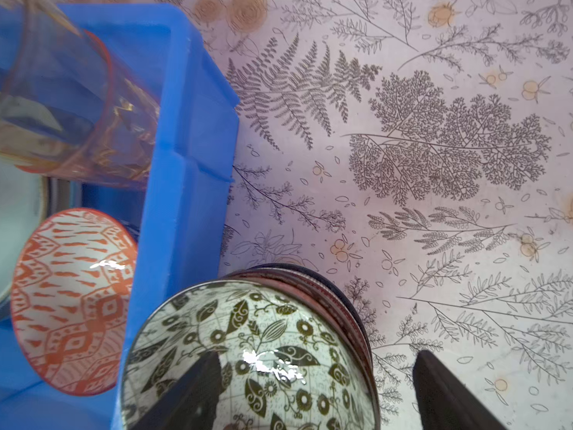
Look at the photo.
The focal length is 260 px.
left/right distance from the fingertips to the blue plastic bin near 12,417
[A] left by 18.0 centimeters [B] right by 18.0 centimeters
[A]
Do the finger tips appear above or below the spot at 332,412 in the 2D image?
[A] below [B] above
[B]
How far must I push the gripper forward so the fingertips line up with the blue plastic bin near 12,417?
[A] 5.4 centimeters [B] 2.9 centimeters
[B]
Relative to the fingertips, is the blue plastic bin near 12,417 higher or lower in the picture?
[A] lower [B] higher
[A]
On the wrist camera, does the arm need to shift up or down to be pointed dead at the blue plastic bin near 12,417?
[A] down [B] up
[A]
